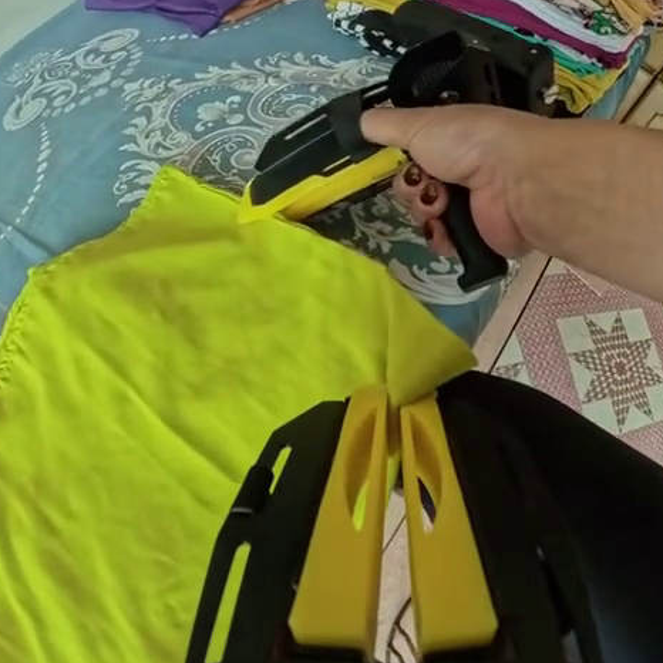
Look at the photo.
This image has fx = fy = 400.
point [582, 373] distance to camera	133.6 centimetres
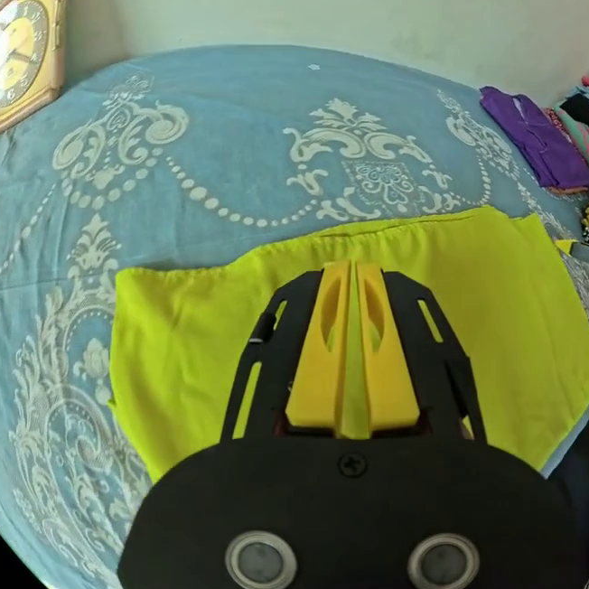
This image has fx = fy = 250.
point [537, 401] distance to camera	32.1 centimetres
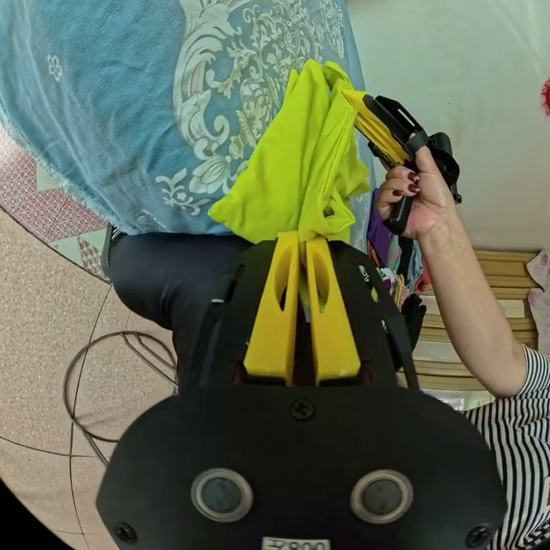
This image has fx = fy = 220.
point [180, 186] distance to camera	27.6 centimetres
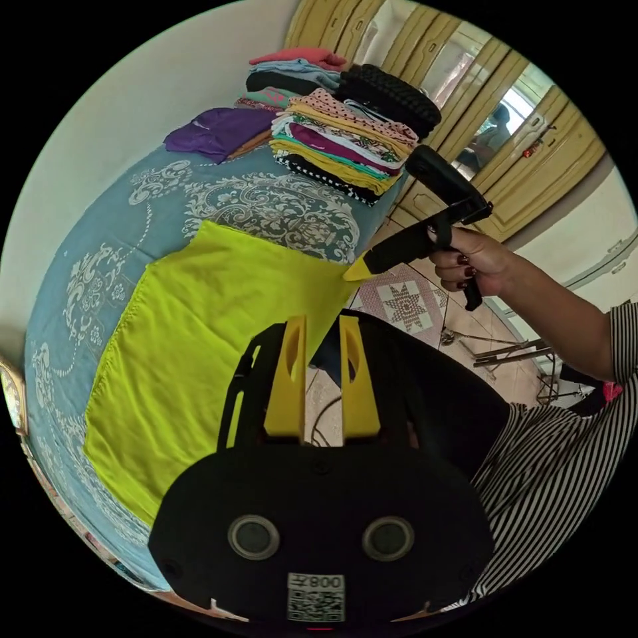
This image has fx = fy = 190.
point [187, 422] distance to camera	34.7 centimetres
